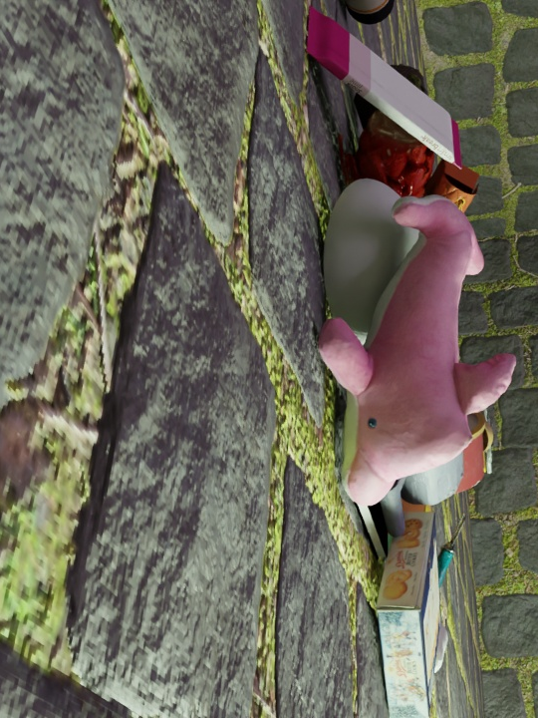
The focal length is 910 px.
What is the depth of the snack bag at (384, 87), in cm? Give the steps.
Endpoints: (307, 27), (460, 147)
Physical size ≈ 18.3 cm
Size in the image = sqrt((460 - 307)^2 + (147 - 27)^2) = 194 px
Distance from the camera = focal length * physical size / size in the image = 910 * 18.3 / 194 = 85.8 cm
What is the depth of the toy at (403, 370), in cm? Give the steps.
Endpoints: (395, 203), (446, 462)
Physical size ≈ 21.7 cm
Size in the image = sqrt((446 - 395)^2 + (462 - 203)^2) = 264 px
Distance from the camera = focal length * physical size / size in the image = 910 * 21.7 / 264 = 74.8 cm
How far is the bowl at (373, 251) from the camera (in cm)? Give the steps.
Endpoints: (395, 192), (330, 315)
Physical size ≈ 12.4 cm
Size in the image = sqrt((395 - 330)^2 + (315 - 192)^2) = 139 px
Distance from the camera = focal length * physical size / size in the image = 910 * 12.4 / 139 = 81.2 cm
